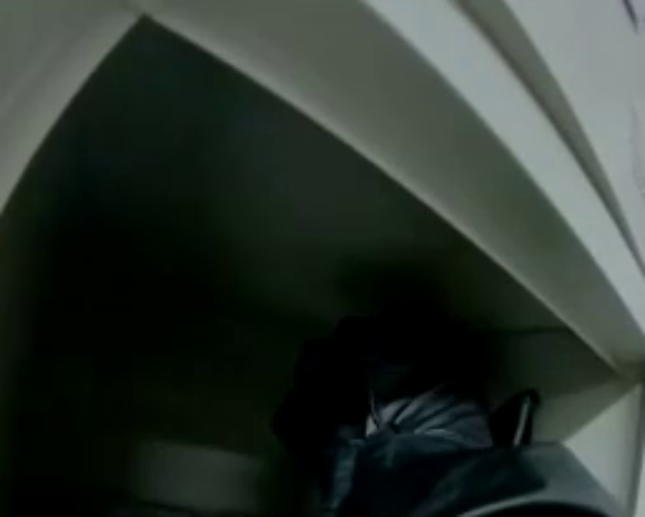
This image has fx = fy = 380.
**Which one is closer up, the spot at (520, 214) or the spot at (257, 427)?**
The spot at (520, 214)

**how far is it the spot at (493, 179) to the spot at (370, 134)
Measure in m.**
0.035 meters

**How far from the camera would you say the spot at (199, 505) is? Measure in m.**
0.367 meters

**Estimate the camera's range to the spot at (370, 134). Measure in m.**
0.100 meters

